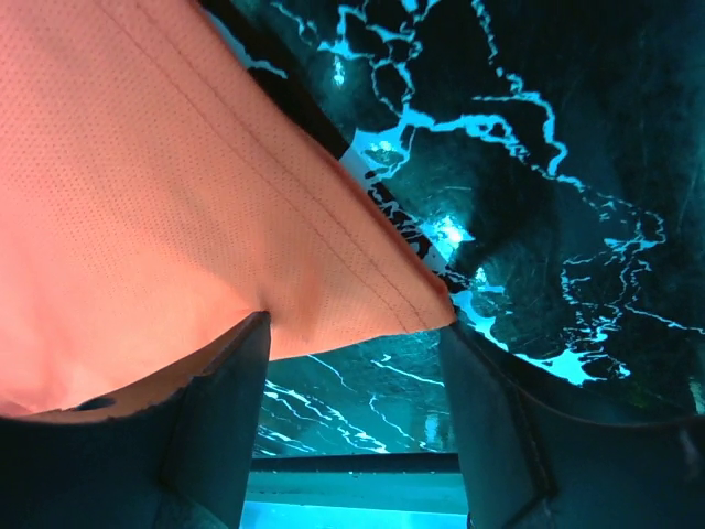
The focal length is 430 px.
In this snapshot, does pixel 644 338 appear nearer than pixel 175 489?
No

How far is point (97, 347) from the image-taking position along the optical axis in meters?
0.188

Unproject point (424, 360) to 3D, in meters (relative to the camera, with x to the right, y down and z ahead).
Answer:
(0.028, 0.037, 0.176)

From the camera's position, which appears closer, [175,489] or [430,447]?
[175,489]

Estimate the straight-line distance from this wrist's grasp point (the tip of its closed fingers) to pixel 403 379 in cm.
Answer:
5.8

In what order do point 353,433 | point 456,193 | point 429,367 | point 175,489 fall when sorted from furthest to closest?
point 353,433
point 429,367
point 456,193
point 175,489

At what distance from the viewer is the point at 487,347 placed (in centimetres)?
11.0

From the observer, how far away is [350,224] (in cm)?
10.9

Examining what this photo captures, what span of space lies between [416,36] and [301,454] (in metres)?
0.319

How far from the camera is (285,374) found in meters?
0.209

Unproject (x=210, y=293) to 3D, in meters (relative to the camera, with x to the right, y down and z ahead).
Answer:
(-0.048, 0.008, 0.143)

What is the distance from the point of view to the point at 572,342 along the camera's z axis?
0.147m

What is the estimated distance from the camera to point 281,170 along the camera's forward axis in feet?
0.326

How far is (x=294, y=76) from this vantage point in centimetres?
8.7

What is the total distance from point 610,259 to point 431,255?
4.7cm

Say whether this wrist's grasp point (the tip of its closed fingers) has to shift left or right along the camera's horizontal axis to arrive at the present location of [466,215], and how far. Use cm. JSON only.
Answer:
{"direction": "right", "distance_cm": 2.9}

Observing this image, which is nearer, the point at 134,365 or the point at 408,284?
the point at 408,284

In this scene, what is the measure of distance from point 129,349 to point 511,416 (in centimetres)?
16.7

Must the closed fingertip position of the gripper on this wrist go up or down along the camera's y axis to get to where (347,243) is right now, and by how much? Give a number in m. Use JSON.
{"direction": "up", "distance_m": 0.026}

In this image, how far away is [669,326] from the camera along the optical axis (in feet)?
0.435

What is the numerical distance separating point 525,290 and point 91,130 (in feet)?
0.401

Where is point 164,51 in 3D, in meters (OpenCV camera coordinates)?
(-0.037, -0.042, 0.082)

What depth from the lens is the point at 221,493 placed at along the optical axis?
9.9 centimetres

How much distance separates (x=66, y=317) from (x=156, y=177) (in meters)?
0.100

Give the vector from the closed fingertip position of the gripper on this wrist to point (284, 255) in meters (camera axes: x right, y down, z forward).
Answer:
(-0.019, -0.023, -0.027)

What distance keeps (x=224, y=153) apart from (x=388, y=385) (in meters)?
0.137

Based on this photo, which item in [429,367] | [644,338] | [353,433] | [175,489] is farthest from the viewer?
[353,433]
